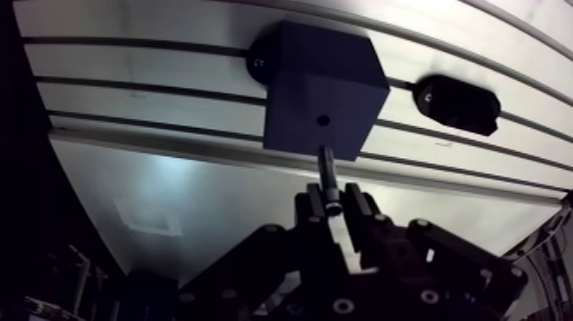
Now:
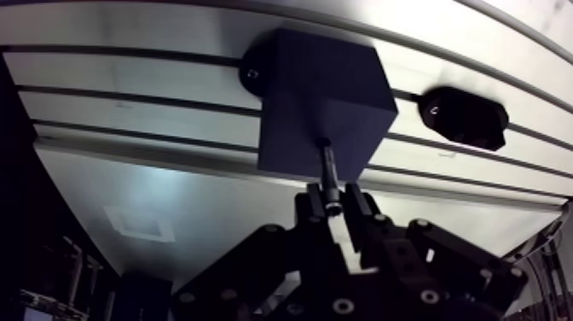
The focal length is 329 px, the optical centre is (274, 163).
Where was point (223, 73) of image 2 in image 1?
[232, 63]
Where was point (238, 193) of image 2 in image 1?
[244, 182]
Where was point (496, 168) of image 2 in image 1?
[494, 159]
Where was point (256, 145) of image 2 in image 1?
[261, 133]
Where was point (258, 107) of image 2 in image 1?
[264, 96]
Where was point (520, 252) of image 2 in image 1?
[521, 249]
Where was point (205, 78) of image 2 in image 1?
[215, 68]
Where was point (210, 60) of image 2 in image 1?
[219, 51]
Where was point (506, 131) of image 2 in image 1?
[498, 118]
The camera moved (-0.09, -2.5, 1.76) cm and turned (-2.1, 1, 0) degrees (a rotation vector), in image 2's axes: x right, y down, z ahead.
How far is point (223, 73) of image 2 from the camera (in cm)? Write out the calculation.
Same point in image 1: (232, 63)
Lens distortion: small
Without the rotation = (232, 63) rotated by (2.1, -1, 0) degrees = (226, 49)
Shift in y = 49 - 73 = -24 px
Pixels from centre = 49 - 163 = -114 px
Depth = (focal length * move down - pixels from centre * move ahead) / shift = (329 * (-2.5) - (-114) * 1.76) / (-24) = (-822.5 - (-200.64)) / (-24) = -621.86 / (-24) = 25.9 cm
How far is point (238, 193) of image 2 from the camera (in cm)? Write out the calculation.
Same point in image 1: (244, 182)
Lens distortion: small
Without the rotation = (244, 182) rotated by (2.1, -1, 0) degrees = (238, 170)
Shift in y = 170 - 193 = -23 px
Pixels from centre = 170 - 163 = 7 px
Depth = (focal length * move down - pixels from centre * move ahead) / shift = (329 * (-2.5) - 7 * 1.76) / (-23) = (-822.5 - 12.32) / (-23) = -834.82 / (-23) = 36.3 cm
